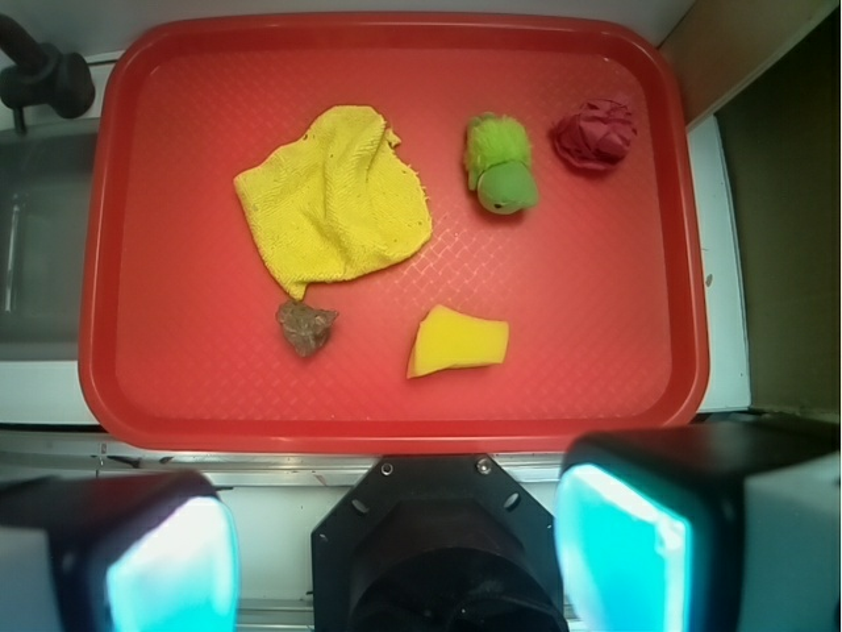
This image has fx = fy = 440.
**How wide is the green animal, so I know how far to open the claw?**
4.1 cm.

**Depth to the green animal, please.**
27.1 cm.

